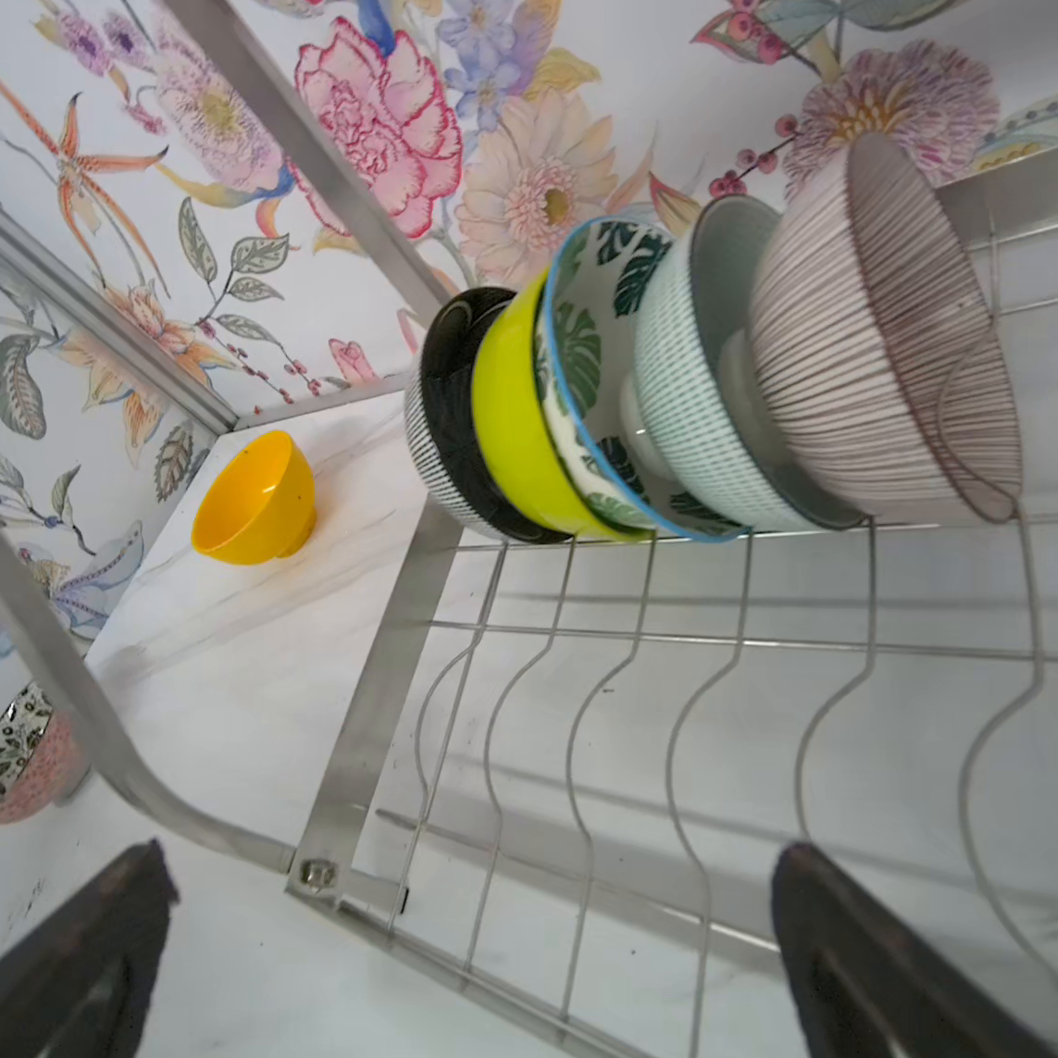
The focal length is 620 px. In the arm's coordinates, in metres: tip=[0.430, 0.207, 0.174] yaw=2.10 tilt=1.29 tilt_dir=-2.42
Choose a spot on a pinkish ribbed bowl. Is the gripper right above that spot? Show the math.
Pinkish ribbed bowl: pixel (865, 336)
Going straight down, the gripper lands at: (752, 1019)
Offset right in the image ≈ 0.097 m
Offset up in the image ≈ 0.106 m
Image right, in the arm's axes = (cos(yaw), sin(yaw)) = (cos(2.10), sin(2.10)) = (-0.505, 0.863)
Image up, in the arm's axes = (-sin(yaw), cos(yaw)) = (-0.863, -0.505)
Move = offset right × image right + offset up × image up = 0.097 × (-0.505, 0.863) + 0.106 × (-0.863, -0.505) = (-0.140, 0.030) m
Goal = tip + move = (0.430, 0.207) + (-0.140, 0.030) = (0.290, 0.237) m
Length of the move = √((-0.140)² + 0.030²) = 0.143 m
Lined up (within 0.02 m)? 0.143 ≥ 0.02, so no
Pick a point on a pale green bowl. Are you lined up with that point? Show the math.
Pale green bowl: pixel (682, 404)
Going straight down, the gripper lands at: (752, 1019)
Offset right in the image ≈ 0.053 m (as if seen from straight overhead; perspective puts the point's pixel left of the landing spot)
Offset up in the image ≈ 0.126 m
Image right, in the arm's axes = (cos(yaw), sin(yaw)) = (cos(2.10), sin(2.10)) = (-0.505, 0.863)
Image up, in the arm's axes = (-sin(yaw), cos(yaw)) = (-0.863, -0.505)
Move = offset right × image right + offset up × image up = 0.053 × (-0.505, 0.863) + 0.126 × (-0.863, -0.505) = (-0.136, -0.018) m
Goal = tip + move = (0.430, 0.207) + (-0.136, -0.018) = (0.294, 0.189) m
Length of the move = √((-0.136)² + (-0.018)²) = 0.137 m
Lined up (within 0.02 m)? 0.137 ≥ 0.02, so no
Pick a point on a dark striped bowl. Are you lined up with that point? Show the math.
Dark striped bowl: pixel (449, 385)
Going straight down, the gripper lands at: (752, 1019)
Offset right in the image ≈ -0.027 m
Offset up in the image ≈ 0.188 m
Image right, in the arm's axes = (cos(yaw), sin(yaw)) = (cos(2.10), sin(2.10)) = (-0.505, 0.863)
Image up, in the arm's axes = (-sin(yaw), cos(yaw)) = (-0.863, -0.505)
Move = offset right × image right + offset up × image up = -0.027 × (-0.505, 0.863) + 0.188 × (-0.863, -0.505) = (-0.149, -0.118) m
Goal = tip + move = (0.430, 0.207) + (-0.149, -0.118) = (0.281, 0.089) m
Length of the move = √((-0.149)² + (-0.118)²) = 0.190 m
Lined up (within 0.02 m)? 0.190 ≥ 0.02, so no
